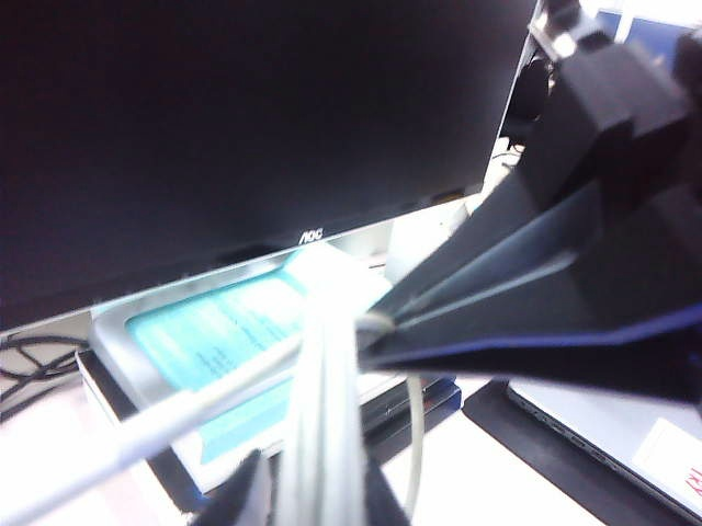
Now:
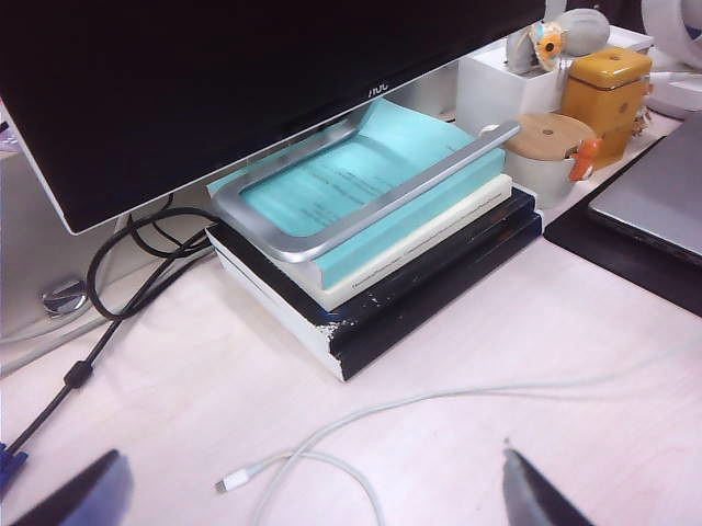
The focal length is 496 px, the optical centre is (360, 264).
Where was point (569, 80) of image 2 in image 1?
hidden
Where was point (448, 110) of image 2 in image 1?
[379, 252]
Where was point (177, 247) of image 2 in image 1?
[35, 368]
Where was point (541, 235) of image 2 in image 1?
[460, 409]
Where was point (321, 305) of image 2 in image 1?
[197, 483]
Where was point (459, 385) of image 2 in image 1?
out of view
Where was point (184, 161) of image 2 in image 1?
[50, 293]
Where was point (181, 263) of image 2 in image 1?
[35, 390]
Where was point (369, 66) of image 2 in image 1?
[303, 214]
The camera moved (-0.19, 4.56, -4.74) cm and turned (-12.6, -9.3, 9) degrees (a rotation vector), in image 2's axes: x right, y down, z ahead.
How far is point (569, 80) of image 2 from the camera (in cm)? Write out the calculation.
Same point in image 1: hidden, so can't triangulate
Depth by eye ≈ 60.6 cm
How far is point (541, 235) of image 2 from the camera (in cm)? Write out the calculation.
Same point in image 1: (460, 409)
Lens distortion: small
With the camera's turn undone = (460, 409) rotated by (12.6, 9.3, -9) degrees = (556, 277)
Parallax in y = 277 − 235 = 42 px
Pixels from centre = 277 − 264 = 13 px
Depth = (focal length × move down − pixels from centre × move ahead) / parallax = (496 × 4.56 − 13 × (-4.74)) / 42 = (2261.76 − (-61.62)) / 42 = 2323.38 / 42 = 55.3 cm
